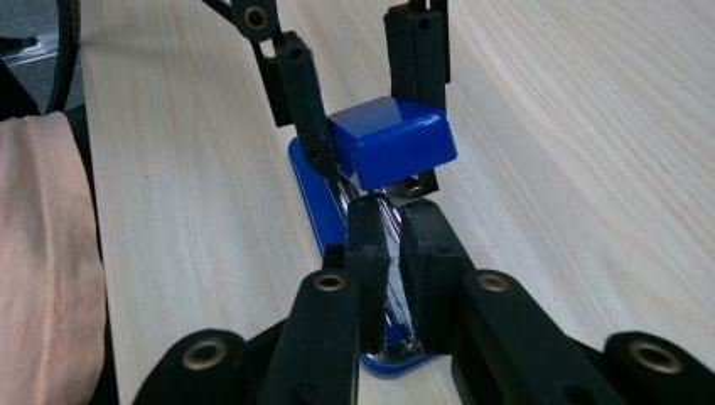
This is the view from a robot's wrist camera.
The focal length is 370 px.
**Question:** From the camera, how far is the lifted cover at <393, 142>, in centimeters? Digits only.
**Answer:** 7

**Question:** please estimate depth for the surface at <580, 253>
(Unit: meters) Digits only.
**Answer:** 0.19

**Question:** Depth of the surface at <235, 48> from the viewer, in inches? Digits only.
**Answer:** 10

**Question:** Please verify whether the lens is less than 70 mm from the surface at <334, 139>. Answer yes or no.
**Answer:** No

